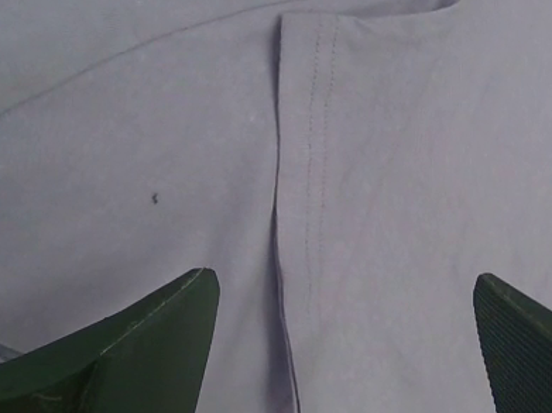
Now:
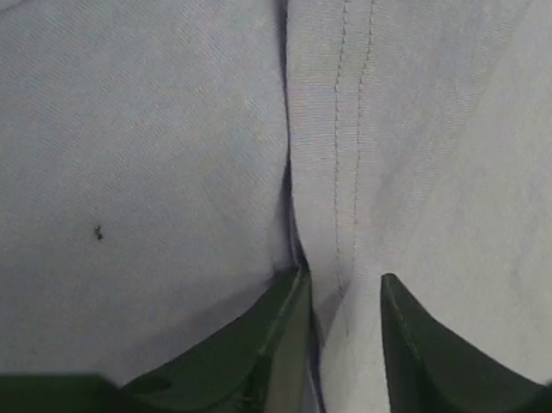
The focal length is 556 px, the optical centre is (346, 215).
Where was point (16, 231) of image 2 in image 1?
[107, 192]
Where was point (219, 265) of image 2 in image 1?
[231, 234]
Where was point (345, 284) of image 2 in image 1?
[319, 257]
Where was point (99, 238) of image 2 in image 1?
[155, 202]
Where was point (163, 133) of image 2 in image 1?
[201, 135]
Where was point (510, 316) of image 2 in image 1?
[451, 305]
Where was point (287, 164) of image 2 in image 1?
[277, 158]
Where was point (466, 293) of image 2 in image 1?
[413, 280]
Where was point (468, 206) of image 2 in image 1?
[409, 209]
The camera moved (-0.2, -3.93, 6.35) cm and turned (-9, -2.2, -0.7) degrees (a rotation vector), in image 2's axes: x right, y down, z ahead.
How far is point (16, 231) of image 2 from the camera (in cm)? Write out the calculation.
Match in image 1: (107, 192)
Lens distortion: small
Corrected for the turn = (107, 192) rotated by (9, 2.2, 0.7) degrees = (128, 101)
Parallax in y = 101 − 231 = -130 px
Pixels from centre = 101 − 215 = -114 px
Depth = (focal length × move down − pixels from centre × move ahead) ÷ parallax = (556 × (-3.93) − (-114) × 6.35) ÷ (-130) = (-2185.08 − (-723.9)) ÷ (-130) = -1461.18 ÷ (-130) = 11.2 cm
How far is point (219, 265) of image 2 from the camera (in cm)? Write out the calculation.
Match in image 1: (231, 234)
Lens distortion: small
Corrected for the turn = (231, 234) rotated by (9, 2.2, 0.7) degrees = (253, 145)
Parallax in y = 145 − 265 = -120 px
Pixels from centre = 145 − 215 = -70 px
Depth = (focal length × move down − pixels from centre × move ahead) ÷ parallax = (556 × (-3.93) − (-70) × 6.35) ÷ (-120) = (-2185.08 − (-444.5)) ÷ (-120) = -1740.58 ÷ (-120) = 14.5 cm
